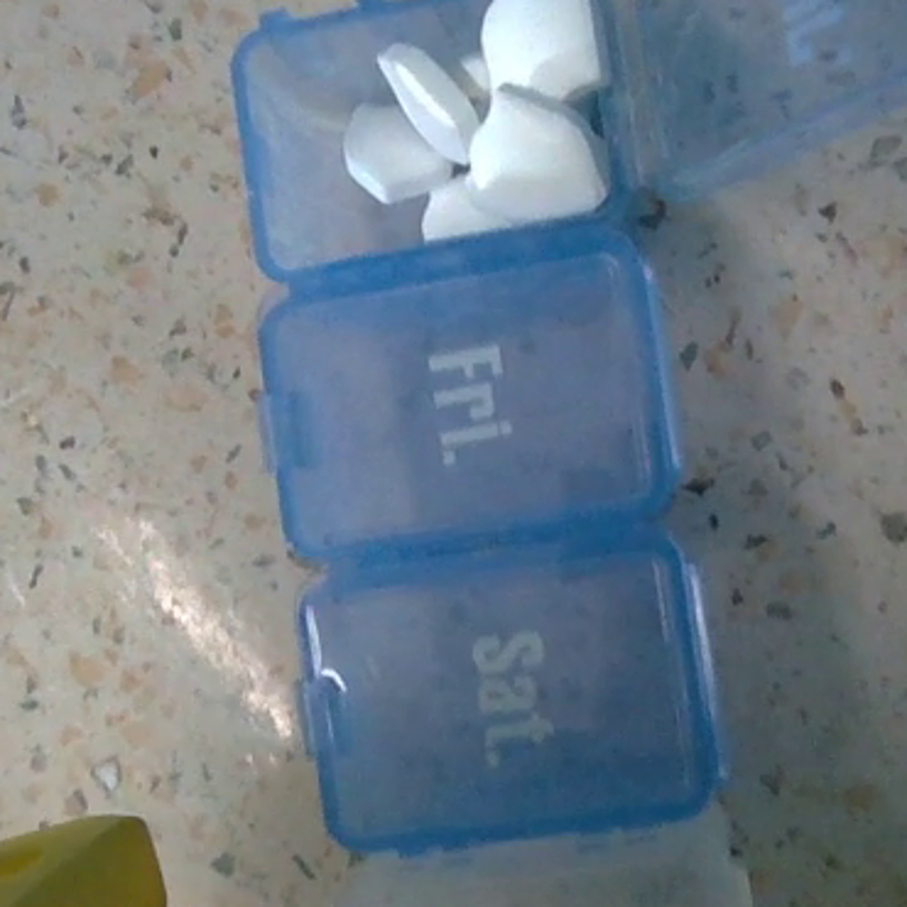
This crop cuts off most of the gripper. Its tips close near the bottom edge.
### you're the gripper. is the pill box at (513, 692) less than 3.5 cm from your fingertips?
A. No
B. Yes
B.

